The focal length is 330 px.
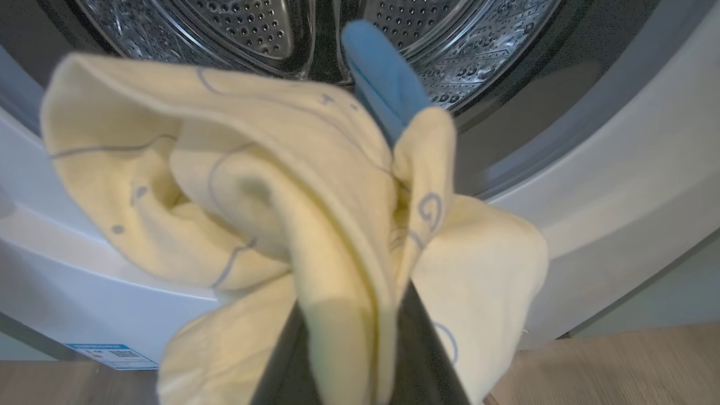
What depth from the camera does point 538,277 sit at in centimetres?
12.6

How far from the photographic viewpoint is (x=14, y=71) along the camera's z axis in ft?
0.437

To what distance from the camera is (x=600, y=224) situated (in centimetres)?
22.3

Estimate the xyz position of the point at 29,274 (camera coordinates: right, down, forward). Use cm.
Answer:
(-25.3, 5.5, 23.6)

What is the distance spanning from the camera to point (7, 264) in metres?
0.223

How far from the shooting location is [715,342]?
1.708 feet

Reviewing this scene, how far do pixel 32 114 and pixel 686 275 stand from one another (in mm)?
515

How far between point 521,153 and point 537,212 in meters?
0.066

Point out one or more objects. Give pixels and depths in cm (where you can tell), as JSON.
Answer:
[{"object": "washing machine", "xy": [634, 163], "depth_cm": 19.4}, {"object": "pale yellow garment", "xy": [255, 196]}, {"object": "steel drum", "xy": [235, 10]}, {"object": "blue cuff", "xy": [381, 76], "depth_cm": 9.7}]

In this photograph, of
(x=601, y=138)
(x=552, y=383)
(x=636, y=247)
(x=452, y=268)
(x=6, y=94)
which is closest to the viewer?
(x=452, y=268)

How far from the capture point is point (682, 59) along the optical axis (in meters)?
0.145

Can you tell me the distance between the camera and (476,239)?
0.112 meters

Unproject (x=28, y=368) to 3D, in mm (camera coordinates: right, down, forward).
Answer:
(-478, 239, 441)

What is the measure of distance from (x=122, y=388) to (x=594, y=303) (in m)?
0.614

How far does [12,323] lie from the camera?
31.0 centimetres

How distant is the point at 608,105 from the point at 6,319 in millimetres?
528

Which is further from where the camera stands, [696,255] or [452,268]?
[696,255]

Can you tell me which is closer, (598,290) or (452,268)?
(452,268)
